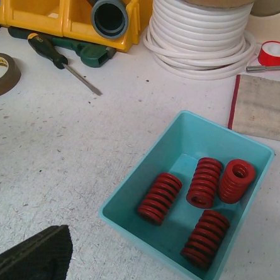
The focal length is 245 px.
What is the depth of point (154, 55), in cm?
43.2
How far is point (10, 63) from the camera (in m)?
0.39
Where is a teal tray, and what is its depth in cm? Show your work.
Position in the image: (139, 167)
Edge pixels: (133, 170), (244, 220)
Size in pixels = √((244 − 133)² + (220 − 170)²) = 122 px
Actual size ≈ 10.7 cm
Distance = focal length × actual size / size in pixels = 245 × 10.7 / 122 = 21.5 cm
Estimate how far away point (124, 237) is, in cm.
25.6
